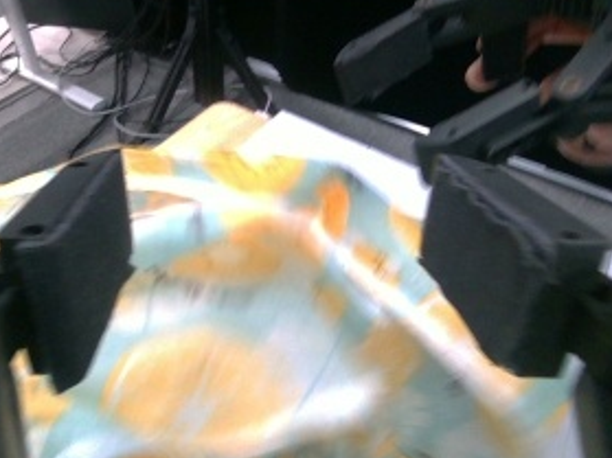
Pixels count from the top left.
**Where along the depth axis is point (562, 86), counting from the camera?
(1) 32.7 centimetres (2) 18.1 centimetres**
2

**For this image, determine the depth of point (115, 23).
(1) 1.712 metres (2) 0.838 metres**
1

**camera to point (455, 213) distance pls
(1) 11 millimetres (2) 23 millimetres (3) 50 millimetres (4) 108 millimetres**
4

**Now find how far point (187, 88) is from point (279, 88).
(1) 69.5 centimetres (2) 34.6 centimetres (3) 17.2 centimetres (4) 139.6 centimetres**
2

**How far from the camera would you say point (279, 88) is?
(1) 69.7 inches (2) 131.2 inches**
1

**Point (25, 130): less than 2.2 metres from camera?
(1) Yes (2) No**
1

